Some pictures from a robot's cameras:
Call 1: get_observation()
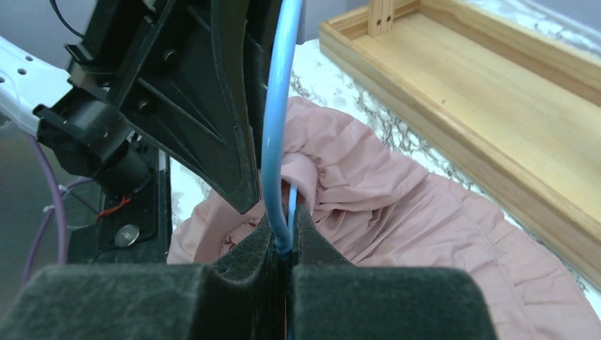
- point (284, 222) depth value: 4 in
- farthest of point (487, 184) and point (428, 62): Point (428, 62)
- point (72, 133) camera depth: 12 in
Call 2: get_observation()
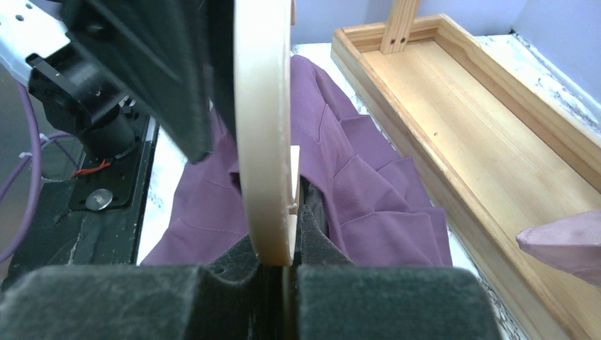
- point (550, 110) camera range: 17 in
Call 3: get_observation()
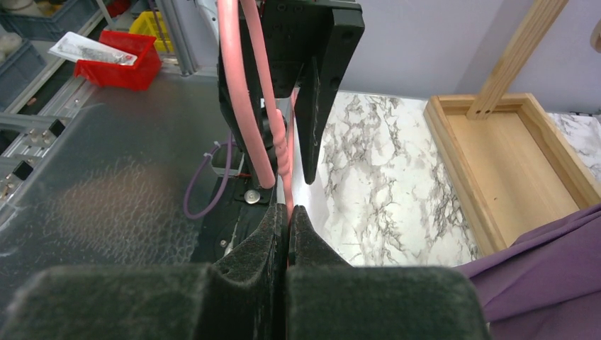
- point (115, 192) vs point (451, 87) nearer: Point (115, 192)
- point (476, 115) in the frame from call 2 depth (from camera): 19 in
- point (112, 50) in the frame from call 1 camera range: 5 in
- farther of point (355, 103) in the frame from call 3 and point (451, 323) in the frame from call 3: Point (355, 103) in the frame from call 3
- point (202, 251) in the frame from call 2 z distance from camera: 11 in
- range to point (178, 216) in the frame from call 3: 22 in
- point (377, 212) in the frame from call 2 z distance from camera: 13 in
